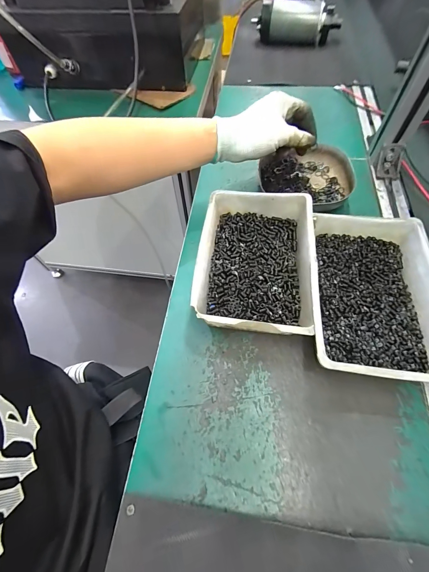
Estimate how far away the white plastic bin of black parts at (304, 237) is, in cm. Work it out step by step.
Endpoints: (253, 192), (253, 331)
Physical size ≈ 18.3 cm
Apparent size = 331 − 192 = 139 px
Focal length ≈ 260 px
Distance from the camera = focal length × physical size ÷ apparent size = 260 × 18.3 ÷ 139 = 34.2 cm
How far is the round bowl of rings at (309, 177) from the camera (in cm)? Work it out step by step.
Endpoints: (259, 179), (355, 179)
Physical size ≈ 15.8 cm
Apparent size = 355 − 259 = 96 px
Distance from the camera = focal length × physical size ÷ apparent size = 260 × 15.8 ÷ 96 = 42.8 cm
